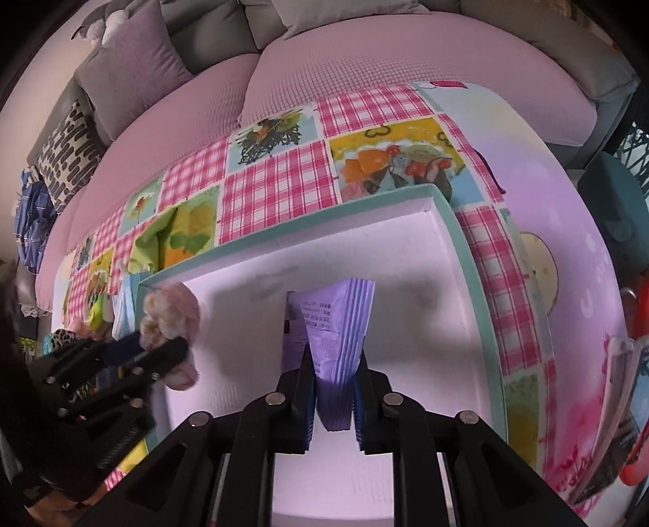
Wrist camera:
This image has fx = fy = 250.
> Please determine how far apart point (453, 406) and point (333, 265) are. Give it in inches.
5.1 in
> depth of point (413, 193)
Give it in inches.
6.0 in
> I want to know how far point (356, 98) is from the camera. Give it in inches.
9.3 in
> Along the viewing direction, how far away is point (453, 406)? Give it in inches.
5.2 in
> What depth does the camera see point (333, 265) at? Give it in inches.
7.1 in
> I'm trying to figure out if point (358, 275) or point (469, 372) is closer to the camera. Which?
point (469, 372)
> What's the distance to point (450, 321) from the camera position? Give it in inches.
5.8 in
